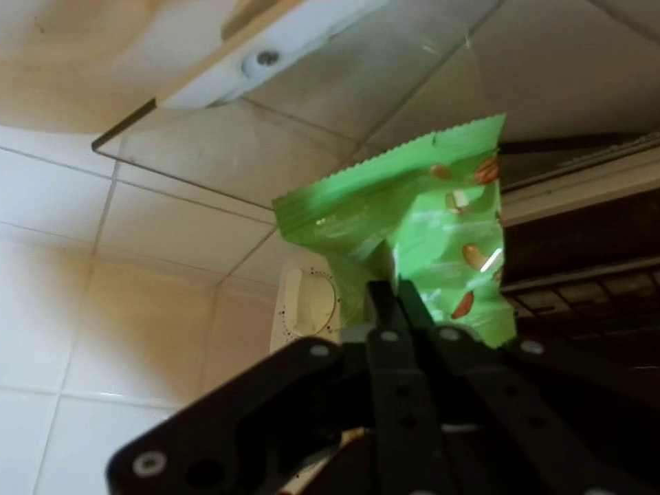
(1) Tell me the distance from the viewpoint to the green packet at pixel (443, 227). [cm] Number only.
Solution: 16.1
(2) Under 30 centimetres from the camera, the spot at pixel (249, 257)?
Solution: no
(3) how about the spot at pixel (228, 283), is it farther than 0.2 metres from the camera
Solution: yes
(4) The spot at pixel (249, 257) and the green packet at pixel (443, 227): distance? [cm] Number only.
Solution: 28.0
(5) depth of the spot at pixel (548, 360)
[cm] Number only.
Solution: 11.7
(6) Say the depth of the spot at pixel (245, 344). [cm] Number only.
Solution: 47.7
